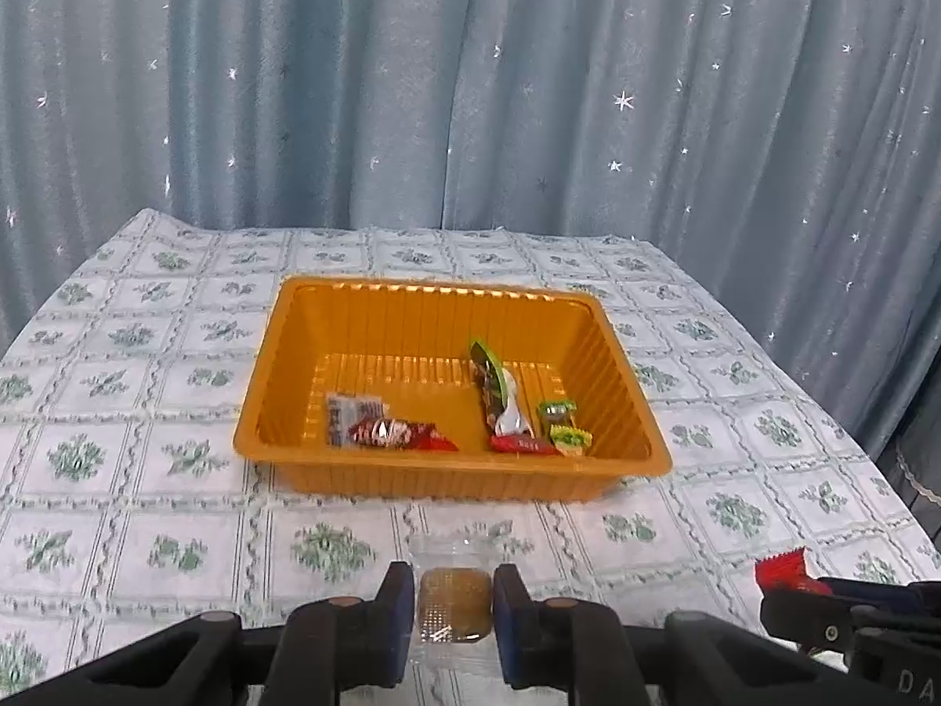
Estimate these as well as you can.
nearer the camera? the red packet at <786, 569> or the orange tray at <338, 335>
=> red packet
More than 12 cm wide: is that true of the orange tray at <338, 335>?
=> Yes
